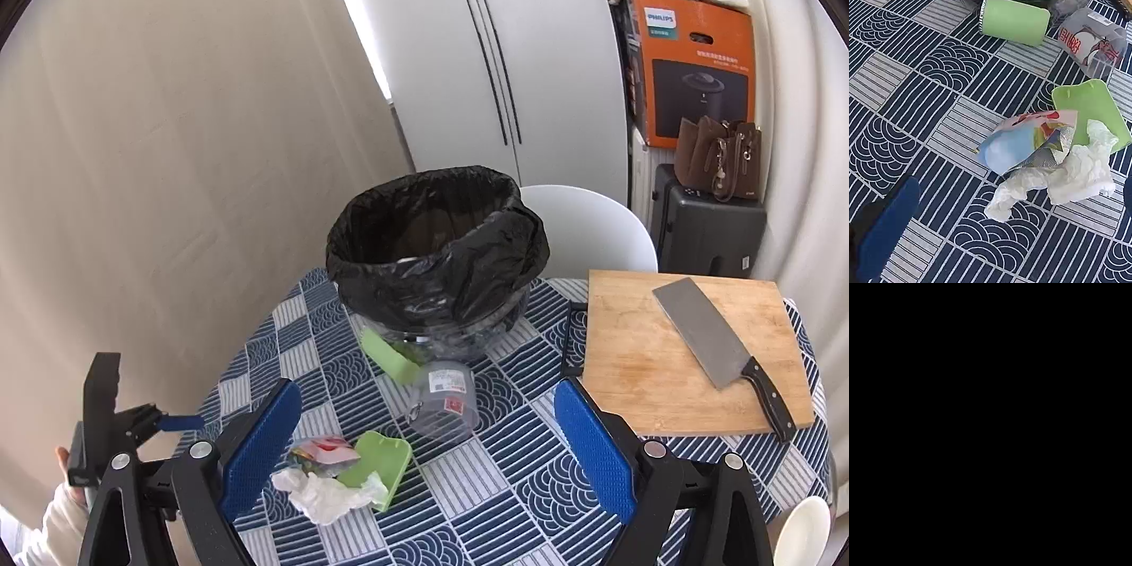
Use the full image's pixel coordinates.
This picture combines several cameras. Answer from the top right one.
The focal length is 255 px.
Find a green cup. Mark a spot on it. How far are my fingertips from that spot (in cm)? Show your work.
Where the fingertips would meet: pixel (1019, 170), depth ≈ 13.1 cm
Green cup: pixel (1015, 24), depth ≈ 29.9 cm
Forward = object depth − fingertip depth = 29.9 − 13.1 = 16.8 cm
Right of the fingertips ≈ -0.6 cm
Down from the fingertips ≈ -13.2 cm
Distance = √(forward² + right² + down²) = √(16.8² + (-0.6)² + (-13.2)²) = 21.4 cm
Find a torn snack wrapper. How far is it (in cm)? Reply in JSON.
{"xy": [1025, 141], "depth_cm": 20.2}
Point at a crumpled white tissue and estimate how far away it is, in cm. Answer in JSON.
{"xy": [1074, 170], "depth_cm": 20.8}
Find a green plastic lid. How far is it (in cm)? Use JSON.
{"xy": [1091, 108], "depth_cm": 27.4}
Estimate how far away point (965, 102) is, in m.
0.290
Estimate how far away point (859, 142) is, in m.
0.247
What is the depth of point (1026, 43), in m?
0.322
